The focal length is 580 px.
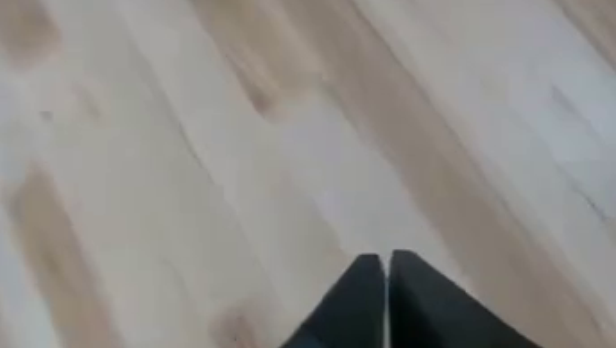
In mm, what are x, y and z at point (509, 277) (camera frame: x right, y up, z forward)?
(94, -48, 265)

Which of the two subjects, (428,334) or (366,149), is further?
(366,149)

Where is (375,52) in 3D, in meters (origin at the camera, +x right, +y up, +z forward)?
(0.036, 0.064, 0.308)

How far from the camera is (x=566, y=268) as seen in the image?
25.7 centimetres

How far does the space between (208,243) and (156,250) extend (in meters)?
0.034

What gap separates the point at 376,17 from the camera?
0.311 meters

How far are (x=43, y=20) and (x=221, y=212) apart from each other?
7.72 inches

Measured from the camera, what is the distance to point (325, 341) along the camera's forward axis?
6.9 cm

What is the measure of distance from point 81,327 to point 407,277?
0.992 feet

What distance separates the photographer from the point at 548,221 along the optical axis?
0.263 m

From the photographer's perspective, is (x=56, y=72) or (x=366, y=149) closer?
(x=366, y=149)

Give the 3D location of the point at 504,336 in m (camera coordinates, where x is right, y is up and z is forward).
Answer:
(0.024, -0.020, 0.070)

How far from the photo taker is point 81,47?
0.383 m

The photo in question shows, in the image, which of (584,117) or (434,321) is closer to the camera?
(434,321)

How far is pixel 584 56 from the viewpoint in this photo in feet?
0.884

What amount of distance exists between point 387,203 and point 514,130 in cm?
7.1

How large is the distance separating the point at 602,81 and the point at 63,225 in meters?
0.314

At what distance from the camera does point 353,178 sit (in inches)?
11.84

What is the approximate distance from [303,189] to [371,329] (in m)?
0.237

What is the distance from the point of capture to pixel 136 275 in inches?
13.31

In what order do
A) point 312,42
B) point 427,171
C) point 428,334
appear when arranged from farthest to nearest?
1. point 312,42
2. point 427,171
3. point 428,334

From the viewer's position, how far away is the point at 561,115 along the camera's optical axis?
0.269m

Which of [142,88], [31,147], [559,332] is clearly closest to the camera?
[559,332]
